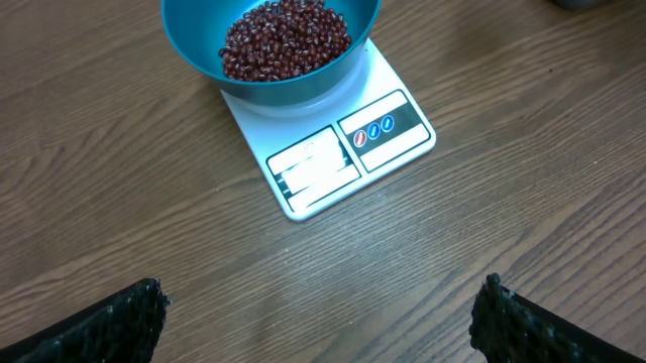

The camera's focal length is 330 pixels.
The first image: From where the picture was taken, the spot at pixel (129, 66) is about 36.1 centimetres away.
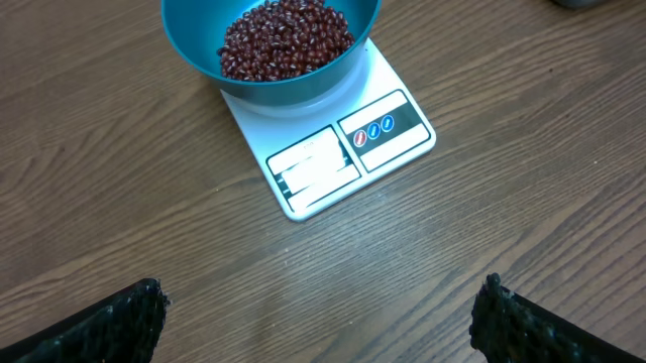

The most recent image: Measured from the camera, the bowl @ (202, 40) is 28.3 centimetres away.
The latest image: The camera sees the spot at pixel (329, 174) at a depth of 28.7 centimetres.
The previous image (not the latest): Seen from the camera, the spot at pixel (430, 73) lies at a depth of 33.0 centimetres.
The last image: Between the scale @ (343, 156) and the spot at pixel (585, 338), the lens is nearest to the spot at pixel (585, 338).
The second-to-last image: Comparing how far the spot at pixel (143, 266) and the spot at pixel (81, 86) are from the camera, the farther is the spot at pixel (81, 86).
